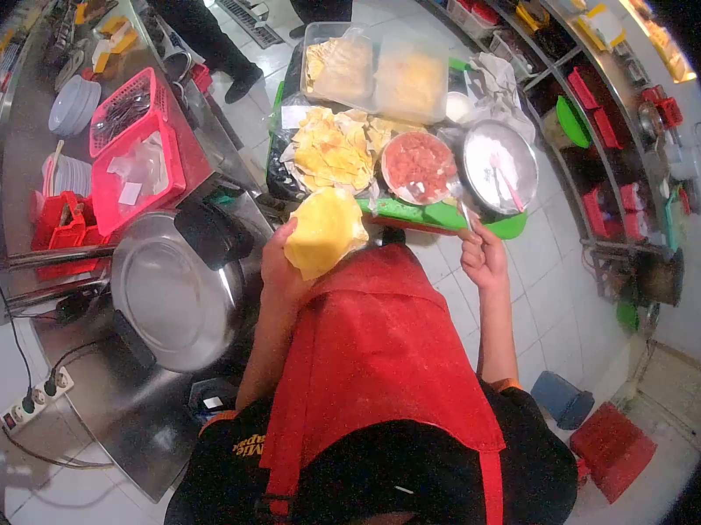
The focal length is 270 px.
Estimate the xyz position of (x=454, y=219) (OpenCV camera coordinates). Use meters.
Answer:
(0.250, -0.103, 0.607)

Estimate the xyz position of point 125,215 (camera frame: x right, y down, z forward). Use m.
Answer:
(-0.626, -0.142, 0.550)

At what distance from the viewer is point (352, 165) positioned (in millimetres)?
544

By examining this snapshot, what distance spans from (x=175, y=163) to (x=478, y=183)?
0.754m

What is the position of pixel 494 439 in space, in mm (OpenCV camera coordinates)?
(137, 160, 180)

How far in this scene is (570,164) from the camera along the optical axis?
1269 mm

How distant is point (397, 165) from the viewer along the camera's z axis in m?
0.576

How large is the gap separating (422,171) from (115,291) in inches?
30.74

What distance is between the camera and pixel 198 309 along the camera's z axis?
46.8 cm

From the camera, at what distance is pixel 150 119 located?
0.455m

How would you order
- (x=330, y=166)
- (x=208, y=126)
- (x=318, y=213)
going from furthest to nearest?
1. (x=208, y=126)
2. (x=330, y=166)
3. (x=318, y=213)

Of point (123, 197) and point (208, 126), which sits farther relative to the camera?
point (208, 126)

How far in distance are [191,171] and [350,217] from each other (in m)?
0.472

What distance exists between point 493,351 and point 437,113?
53.5 cm

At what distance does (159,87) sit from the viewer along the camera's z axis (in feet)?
1.598

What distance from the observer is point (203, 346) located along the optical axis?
48.3 cm

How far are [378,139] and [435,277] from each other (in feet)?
3.631

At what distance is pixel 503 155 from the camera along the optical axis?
0.590 m

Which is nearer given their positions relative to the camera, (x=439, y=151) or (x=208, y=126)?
(x=439, y=151)

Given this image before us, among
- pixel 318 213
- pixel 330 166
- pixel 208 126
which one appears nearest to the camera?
pixel 318 213

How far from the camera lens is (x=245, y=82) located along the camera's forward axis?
53.09 inches

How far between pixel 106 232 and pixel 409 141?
0.782 metres
